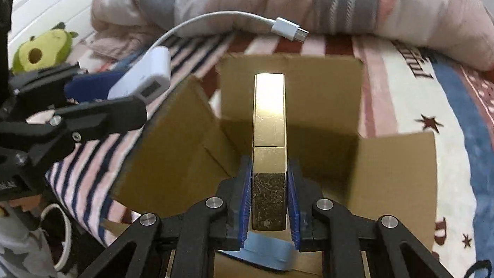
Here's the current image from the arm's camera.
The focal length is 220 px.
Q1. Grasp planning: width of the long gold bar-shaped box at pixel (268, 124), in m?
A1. 0.017 m wide.

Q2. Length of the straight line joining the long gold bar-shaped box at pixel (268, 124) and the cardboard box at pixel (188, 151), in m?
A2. Estimated: 0.116 m.

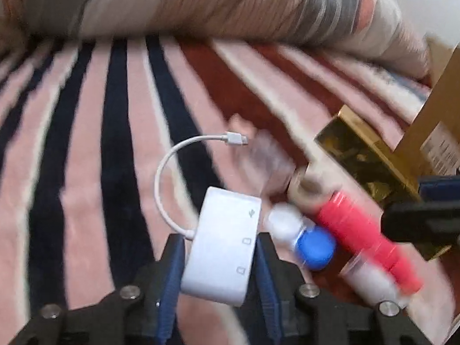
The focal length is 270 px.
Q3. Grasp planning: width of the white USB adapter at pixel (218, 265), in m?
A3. 0.027 m wide.

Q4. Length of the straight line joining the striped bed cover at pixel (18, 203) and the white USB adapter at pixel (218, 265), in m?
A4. Estimated: 0.191 m.

